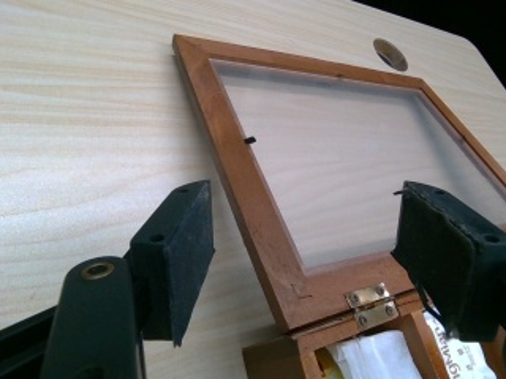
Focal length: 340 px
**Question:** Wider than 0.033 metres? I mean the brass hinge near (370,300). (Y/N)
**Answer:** N

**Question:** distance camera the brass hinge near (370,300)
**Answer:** approx. 0.149 metres

